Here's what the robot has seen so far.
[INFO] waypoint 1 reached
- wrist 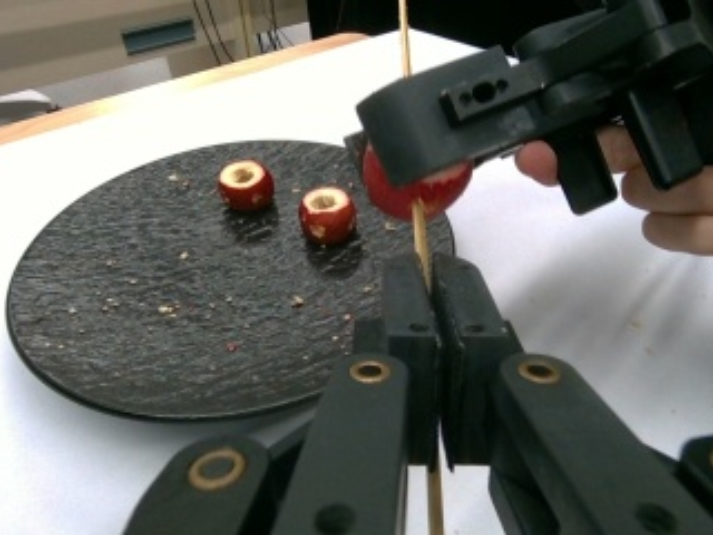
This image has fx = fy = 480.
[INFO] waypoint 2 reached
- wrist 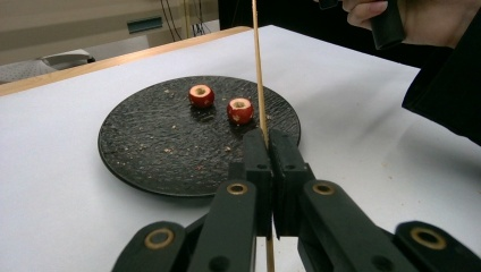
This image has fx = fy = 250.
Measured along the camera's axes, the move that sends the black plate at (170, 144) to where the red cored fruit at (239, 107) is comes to 7.1 centimetres to the right, 4.3 centimetres up and 3.8 centimetres forward.
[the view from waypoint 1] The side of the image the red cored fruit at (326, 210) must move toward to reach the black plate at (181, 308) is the left.
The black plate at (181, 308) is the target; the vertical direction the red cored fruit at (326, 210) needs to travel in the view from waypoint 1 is down.
